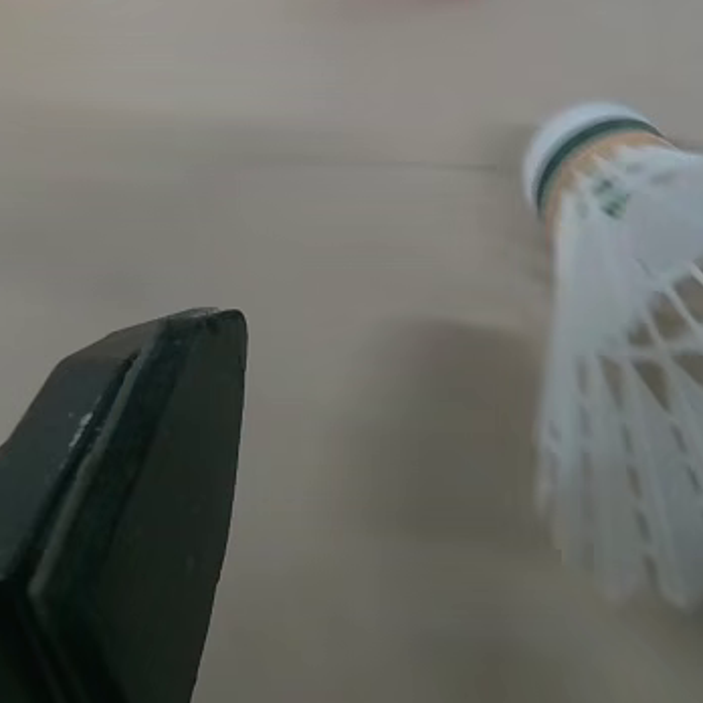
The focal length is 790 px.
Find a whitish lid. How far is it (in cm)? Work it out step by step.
Position in the image: (582, 122)
Opposite edges: (523, 177), (631, 109)
Size in pixels = √((631 - 523)² + (177 - 109)²) = 128 px
Actual size ≈ 2.5 cm
Depth = focal length × actual size / size in pixels = 790 × 2.5 / 128 = 15.4 cm
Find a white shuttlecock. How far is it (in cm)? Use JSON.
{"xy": [677, 485], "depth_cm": 11.3}
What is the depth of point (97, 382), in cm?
7.0
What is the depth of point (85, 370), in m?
0.072
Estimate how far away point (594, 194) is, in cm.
13.7
